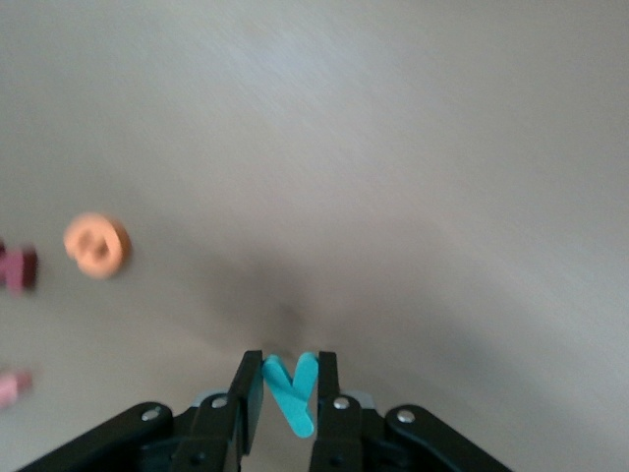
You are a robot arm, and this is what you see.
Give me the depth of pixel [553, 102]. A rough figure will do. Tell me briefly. I'd estimate 158mm.
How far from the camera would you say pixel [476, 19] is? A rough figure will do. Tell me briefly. Looks like 156mm.
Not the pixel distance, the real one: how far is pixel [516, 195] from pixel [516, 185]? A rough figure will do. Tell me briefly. Roughly 4mm.
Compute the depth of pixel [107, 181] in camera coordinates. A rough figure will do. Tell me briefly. That's 176mm.
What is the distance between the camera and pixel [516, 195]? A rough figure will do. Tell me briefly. 164mm, roughly.
